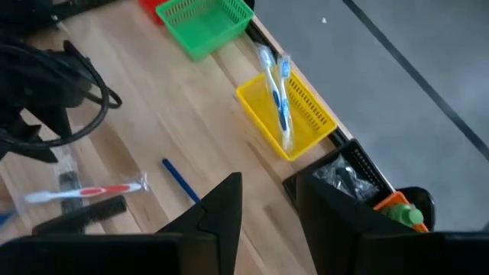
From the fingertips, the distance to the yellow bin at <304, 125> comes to 37.6 centimetres.
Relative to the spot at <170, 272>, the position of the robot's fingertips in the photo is higher.
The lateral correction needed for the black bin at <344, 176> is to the right.
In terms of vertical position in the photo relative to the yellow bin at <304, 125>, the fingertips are further down.
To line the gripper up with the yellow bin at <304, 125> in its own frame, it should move 9.5 centimetres right and 8.9 centimetres down.
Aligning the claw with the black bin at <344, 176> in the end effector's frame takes 14.8 centimetres right and 14.8 centimetres down.
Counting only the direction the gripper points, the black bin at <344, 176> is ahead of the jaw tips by 26.5 centimetres.
